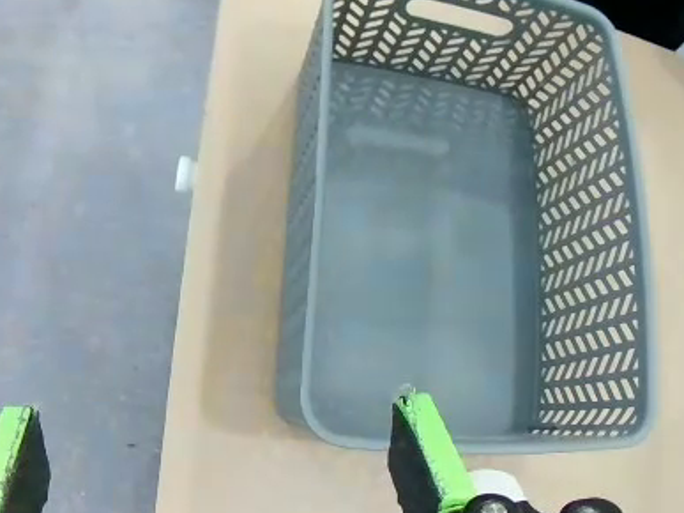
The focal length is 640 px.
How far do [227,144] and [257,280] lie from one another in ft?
0.337

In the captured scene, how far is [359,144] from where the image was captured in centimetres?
47.9

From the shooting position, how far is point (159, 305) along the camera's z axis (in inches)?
49.26

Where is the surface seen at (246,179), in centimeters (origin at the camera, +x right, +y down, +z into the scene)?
(-6.8, -5.5, 45.2)

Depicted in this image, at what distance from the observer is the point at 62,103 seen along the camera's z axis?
1.301 metres

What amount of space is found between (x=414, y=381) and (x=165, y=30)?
4.081ft

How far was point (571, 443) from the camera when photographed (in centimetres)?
33.6

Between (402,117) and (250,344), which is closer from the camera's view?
(250,344)

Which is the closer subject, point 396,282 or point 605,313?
point 605,313

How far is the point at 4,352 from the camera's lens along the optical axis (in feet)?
3.717

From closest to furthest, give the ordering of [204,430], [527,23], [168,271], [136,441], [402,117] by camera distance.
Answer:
1. [204,430]
2. [527,23]
3. [402,117]
4. [136,441]
5. [168,271]

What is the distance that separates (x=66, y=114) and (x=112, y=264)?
36.4 cm

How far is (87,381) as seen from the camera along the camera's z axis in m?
1.168

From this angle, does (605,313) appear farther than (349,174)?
No

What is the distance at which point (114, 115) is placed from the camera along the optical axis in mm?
1328

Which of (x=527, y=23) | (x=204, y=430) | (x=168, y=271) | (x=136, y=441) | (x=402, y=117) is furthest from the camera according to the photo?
(x=168, y=271)

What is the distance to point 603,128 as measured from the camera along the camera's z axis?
43.1 centimetres

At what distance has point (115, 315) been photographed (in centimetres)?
122.0

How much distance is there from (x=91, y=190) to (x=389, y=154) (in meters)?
0.967

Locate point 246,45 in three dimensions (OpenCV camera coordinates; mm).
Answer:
(-72, -166, 480)

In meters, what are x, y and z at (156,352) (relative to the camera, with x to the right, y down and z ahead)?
(-0.364, 0.193, 1.224)

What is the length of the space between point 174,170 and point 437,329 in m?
1.002

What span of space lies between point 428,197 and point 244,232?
143 mm
